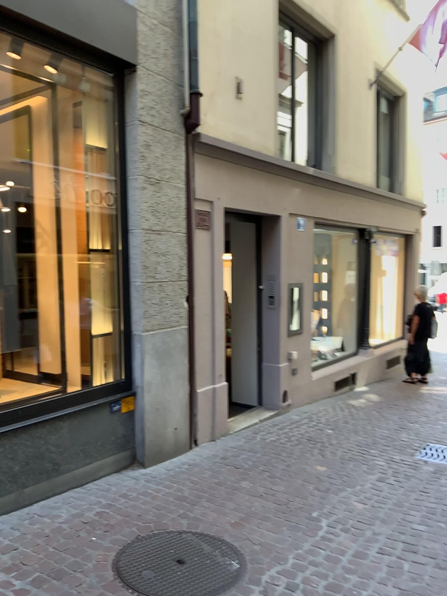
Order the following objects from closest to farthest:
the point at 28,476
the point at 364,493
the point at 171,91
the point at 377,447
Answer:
the point at 28,476 → the point at 364,493 → the point at 171,91 → the point at 377,447

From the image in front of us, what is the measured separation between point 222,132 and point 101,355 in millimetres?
2346

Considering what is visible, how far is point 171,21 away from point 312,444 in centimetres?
396

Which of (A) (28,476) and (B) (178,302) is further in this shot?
(B) (178,302)

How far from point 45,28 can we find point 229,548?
351cm

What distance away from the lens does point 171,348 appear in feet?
14.7

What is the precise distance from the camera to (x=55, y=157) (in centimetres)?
453

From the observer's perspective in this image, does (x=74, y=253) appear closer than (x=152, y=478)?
No

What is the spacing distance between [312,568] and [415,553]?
0.65 m

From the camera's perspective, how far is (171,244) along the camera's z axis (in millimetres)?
4434

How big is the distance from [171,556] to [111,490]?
39.5 inches

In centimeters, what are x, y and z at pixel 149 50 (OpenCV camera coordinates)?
(-59, -200, 418)

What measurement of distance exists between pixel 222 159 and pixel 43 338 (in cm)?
234

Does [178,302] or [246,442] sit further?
[246,442]

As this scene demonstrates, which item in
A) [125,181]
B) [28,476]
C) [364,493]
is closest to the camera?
[28,476]

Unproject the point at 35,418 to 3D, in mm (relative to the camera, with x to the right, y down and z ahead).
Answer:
(-1256, 806, 3477)

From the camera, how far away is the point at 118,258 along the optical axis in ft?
13.7

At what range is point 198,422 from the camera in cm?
483

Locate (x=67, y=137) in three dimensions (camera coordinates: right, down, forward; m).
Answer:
(-1.36, -1.40, 4.53)

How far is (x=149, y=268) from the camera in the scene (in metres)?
4.23

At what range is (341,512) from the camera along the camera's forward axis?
3.51 m

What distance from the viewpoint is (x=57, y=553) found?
9.30ft

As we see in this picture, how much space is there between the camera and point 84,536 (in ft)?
9.94
